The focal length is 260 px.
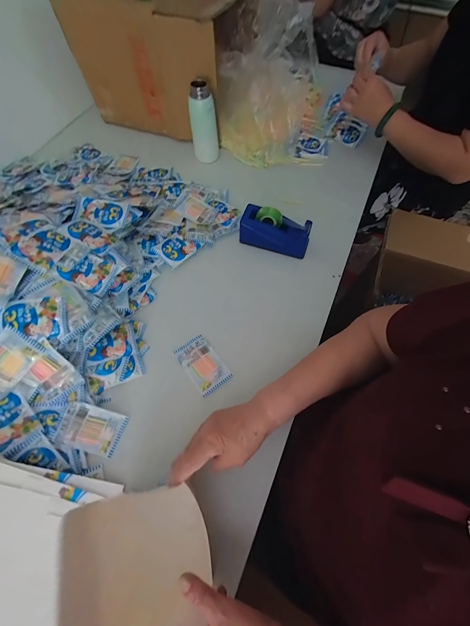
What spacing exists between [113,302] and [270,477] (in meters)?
0.396

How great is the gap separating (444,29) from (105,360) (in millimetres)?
1077

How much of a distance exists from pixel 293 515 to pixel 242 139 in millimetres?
845

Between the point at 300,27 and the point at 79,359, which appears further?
the point at 300,27

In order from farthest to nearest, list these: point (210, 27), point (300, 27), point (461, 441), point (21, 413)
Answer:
1. point (300, 27)
2. point (210, 27)
3. point (21, 413)
4. point (461, 441)

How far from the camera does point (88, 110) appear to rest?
93.4 cm

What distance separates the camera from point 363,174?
754 mm

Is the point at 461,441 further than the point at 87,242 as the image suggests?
No

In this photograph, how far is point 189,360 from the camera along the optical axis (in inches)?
18.95

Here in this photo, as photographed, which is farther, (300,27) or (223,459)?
(300,27)

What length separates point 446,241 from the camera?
72.2 centimetres

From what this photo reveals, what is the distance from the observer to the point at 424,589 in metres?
0.189

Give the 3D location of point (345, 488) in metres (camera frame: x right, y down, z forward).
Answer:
(0.126, 0.200, 0.298)

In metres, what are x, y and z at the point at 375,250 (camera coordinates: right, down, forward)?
(0.767, -0.341, 1.420)

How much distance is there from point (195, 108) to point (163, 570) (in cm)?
84.1

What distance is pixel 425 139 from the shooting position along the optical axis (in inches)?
22.62

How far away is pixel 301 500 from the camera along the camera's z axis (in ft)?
1.170

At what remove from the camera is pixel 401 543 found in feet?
0.701

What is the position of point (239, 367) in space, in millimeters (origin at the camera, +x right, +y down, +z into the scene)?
(15, 177, 849)

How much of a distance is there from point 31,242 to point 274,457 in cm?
52.4

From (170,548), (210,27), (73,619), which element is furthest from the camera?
(210,27)

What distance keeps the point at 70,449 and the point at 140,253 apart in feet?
1.218

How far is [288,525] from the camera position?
1.197 ft
